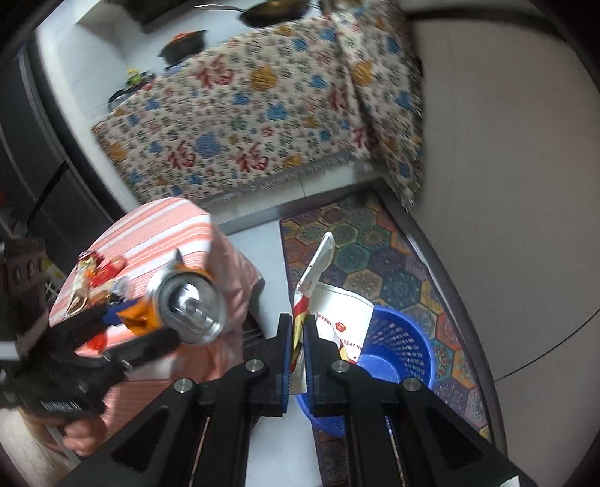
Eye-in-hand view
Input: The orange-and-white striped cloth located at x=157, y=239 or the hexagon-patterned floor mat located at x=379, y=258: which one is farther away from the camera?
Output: the hexagon-patterned floor mat
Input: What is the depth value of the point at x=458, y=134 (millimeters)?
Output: ~318 millimeters
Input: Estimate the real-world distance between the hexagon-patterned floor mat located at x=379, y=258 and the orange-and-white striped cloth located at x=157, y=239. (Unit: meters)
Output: ~0.67 meters
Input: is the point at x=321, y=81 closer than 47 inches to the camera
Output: yes
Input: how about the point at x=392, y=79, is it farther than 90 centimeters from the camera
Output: no
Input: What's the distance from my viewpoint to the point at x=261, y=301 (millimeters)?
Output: ~804 millimeters
